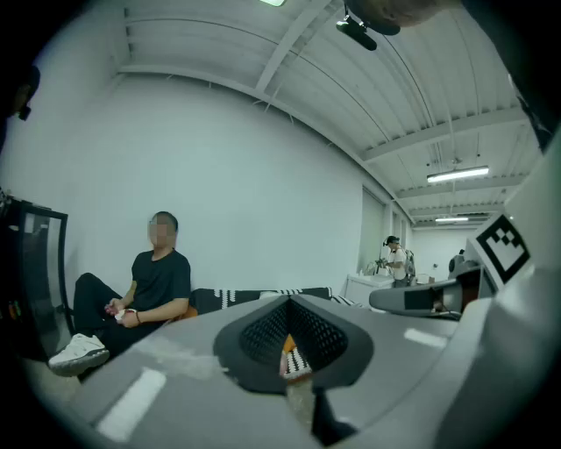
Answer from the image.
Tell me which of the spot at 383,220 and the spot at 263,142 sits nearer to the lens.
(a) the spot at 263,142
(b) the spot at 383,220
a
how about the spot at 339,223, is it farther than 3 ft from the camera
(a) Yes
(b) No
a
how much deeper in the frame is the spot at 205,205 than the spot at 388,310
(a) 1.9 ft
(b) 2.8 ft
b
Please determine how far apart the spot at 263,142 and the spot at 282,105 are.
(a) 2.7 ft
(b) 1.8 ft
b
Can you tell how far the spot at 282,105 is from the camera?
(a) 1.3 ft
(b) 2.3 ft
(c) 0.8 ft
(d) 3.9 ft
d
